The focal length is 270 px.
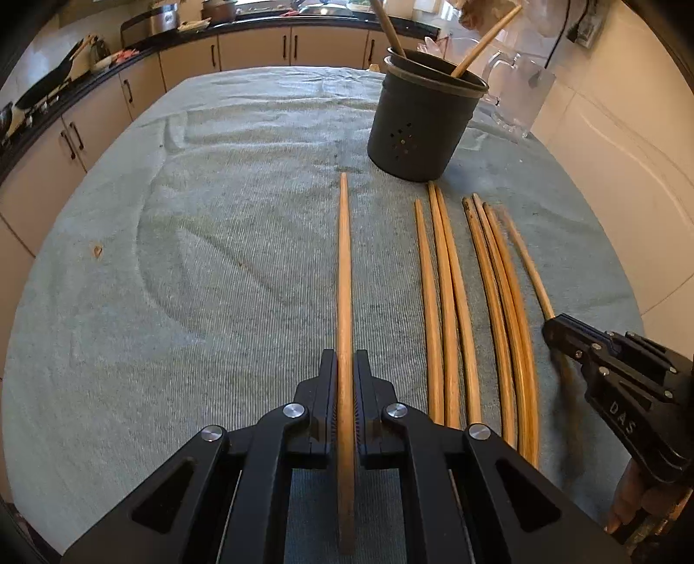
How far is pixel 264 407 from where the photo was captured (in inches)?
4.48

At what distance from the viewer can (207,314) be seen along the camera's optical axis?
0.132 m

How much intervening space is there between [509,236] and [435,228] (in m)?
0.079

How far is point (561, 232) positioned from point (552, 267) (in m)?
0.072

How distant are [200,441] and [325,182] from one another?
185 millimetres

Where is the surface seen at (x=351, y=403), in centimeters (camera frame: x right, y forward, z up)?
(0.3, 11.4, -5.2)

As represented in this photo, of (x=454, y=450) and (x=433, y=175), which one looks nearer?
(x=454, y=450)

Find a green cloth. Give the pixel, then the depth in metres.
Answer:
(173,260), 0.145 metres

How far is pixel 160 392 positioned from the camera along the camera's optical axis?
0.106m

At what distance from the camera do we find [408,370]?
0.132 meters

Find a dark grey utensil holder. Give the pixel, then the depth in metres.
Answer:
[418, 129], 0.166 metres

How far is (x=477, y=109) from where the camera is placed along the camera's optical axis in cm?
36.6

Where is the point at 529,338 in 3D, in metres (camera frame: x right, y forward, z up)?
(0.120, 0.142, -0.032)

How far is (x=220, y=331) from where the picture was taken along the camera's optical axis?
12.9 centimetres

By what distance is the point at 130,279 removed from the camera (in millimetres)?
133

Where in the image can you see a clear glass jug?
[518, 98]

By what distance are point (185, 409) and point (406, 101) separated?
233 mm

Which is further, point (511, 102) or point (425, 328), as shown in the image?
point (511, 102)

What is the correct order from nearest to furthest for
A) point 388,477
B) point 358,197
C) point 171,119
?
point 388,477 < point 358,197 < point 171,119

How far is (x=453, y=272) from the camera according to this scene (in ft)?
0.529
